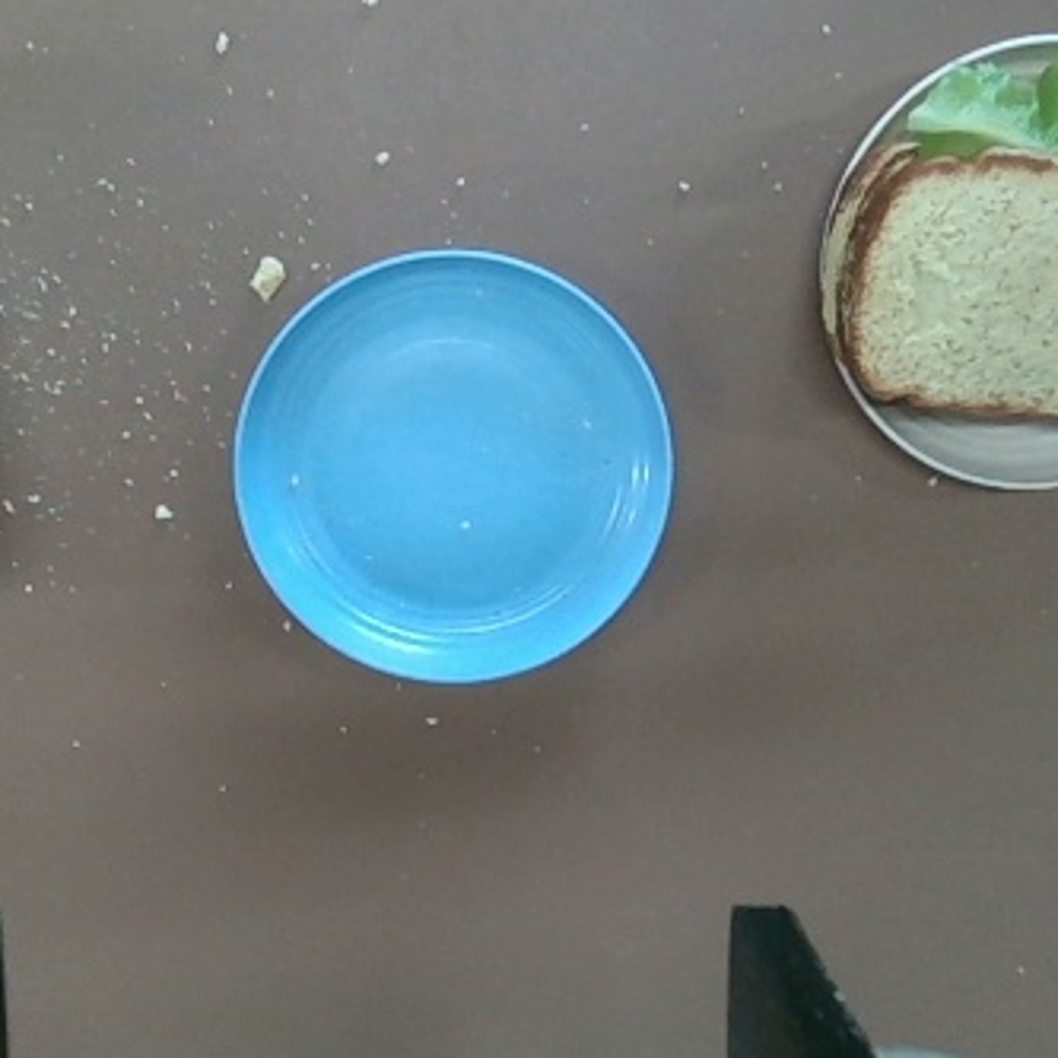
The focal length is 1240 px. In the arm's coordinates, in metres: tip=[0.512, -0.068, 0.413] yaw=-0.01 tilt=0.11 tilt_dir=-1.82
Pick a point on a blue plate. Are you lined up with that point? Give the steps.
Blue plate: at (455, 436)
Going straight down, the gripper lands at: (449, 430)
Gap right in the image ≈ 0.003 m
Gap up in the image ≈ -0.003 m
Image right, in the arm's axes = (cos(yaw), sin(yaw)) = (cos(-0.01), sin(-0.01)) = (1.000, -0.010)
Image up, in the arm's axes = (-sin(yaw), cos(yaw)) = (0.010, 1.000)
Move = gap right * image right + gap up * image up = 0.003 * (1.000, -0.010) + (-0.003) * (0.010, 1.000) = (0.003, -0.003) m
Target = tip + move = (0.512, -0.068) + (0.003, -0.003) = (0.515, -0.071) m
Distance to move = sqrt(0.003^2 + (-0.003)^2) = 0.004 m
Lined up (within 0.02 m)? 0.004 < 0.02, so yes
